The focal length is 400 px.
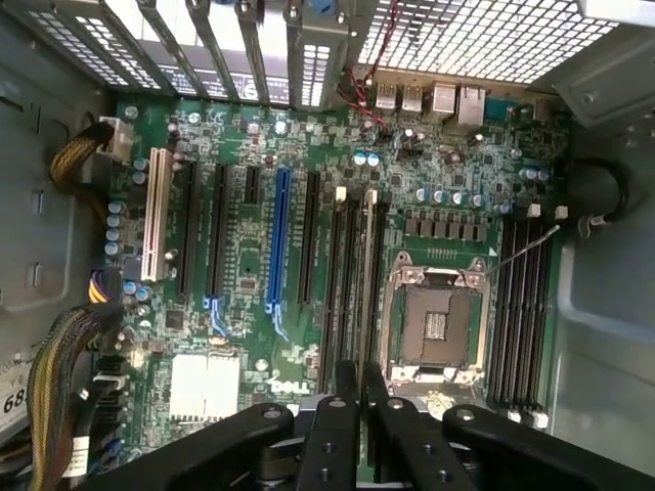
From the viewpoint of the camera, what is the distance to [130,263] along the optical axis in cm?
26.7

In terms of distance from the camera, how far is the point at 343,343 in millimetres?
282

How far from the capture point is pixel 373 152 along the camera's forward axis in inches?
11.15

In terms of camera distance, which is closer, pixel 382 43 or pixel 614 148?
pixel 382 43

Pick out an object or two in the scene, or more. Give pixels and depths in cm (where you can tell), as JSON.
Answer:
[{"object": "ram", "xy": [367, 268]}, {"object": "CPU socket", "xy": [435, 317], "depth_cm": 28.8}]

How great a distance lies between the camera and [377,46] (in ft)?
0.72

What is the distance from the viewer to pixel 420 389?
28.6 cm

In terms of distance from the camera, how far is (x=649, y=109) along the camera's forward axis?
0.680 feet

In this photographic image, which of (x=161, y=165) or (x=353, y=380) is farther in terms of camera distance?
(x=161, y=165)

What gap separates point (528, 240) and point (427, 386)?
128 millimetres

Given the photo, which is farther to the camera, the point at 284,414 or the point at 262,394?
the point at 262,394

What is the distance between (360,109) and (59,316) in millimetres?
210

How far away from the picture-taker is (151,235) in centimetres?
25.8

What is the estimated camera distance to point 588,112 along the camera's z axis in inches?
9.19

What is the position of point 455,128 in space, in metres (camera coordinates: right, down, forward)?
(0.087, -0.082, 0.270)

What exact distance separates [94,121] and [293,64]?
14.2 cm

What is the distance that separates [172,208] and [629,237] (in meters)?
0.29

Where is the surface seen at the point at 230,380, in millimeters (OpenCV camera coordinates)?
(-65, 88, 272)
